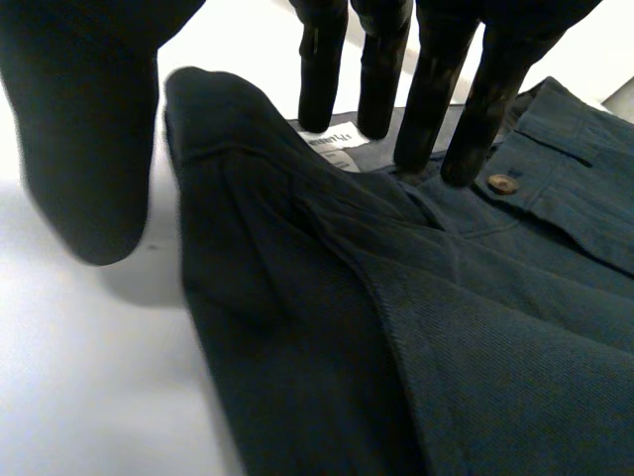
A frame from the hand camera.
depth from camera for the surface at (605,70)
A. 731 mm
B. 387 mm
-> A.
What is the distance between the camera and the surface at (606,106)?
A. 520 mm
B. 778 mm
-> B.
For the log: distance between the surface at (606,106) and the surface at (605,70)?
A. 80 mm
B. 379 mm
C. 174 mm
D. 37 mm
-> A.
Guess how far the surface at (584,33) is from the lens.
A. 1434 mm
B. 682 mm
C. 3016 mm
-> B.
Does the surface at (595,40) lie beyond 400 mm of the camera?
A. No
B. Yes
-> B.
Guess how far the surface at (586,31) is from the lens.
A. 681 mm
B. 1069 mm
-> A.
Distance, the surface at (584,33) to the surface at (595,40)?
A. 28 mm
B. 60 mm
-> A.
